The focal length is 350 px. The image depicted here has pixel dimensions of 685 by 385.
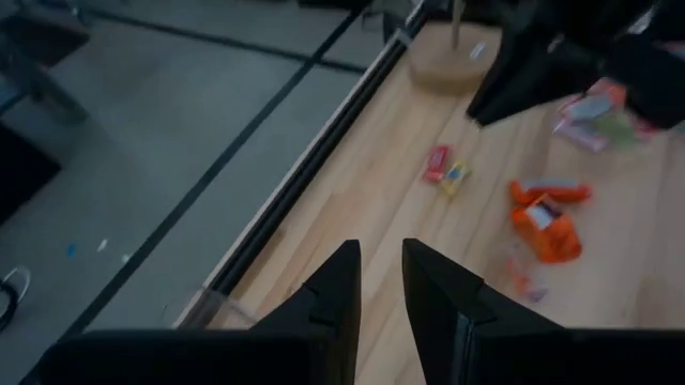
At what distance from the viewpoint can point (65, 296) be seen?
1.49m

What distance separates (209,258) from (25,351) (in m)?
0.81

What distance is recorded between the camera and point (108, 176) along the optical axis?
6.165 ft

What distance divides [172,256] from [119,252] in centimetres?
28.9

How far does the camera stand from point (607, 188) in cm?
39.9

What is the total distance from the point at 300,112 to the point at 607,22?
1.73m

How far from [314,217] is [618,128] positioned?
40.8cm

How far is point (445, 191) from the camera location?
439 mm

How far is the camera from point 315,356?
4.0 cm

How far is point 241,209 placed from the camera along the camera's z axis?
1575 millimetres

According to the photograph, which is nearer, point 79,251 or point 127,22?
point 79,251

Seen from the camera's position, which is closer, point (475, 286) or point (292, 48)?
point (475, 286)

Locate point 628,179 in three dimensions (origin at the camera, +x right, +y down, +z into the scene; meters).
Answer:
(0.332, -0.019, 0.401)

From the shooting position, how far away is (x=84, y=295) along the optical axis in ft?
4.85

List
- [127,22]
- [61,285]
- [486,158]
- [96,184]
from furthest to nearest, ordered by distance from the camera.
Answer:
[127,22] > [96,184] > [61,285] > [486,158]

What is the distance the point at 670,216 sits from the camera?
0.37 m

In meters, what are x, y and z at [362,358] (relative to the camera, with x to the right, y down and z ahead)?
(0.018, 0.165, 0.349)

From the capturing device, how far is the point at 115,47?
269.9cm

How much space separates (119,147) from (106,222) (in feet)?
1.78

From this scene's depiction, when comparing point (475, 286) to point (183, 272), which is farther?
point (183, 272)

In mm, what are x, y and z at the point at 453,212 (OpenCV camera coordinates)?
(132, 20, 421)

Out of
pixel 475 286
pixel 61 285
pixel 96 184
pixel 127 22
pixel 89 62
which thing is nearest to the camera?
pixel 475 286

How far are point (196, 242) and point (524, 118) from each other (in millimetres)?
1413
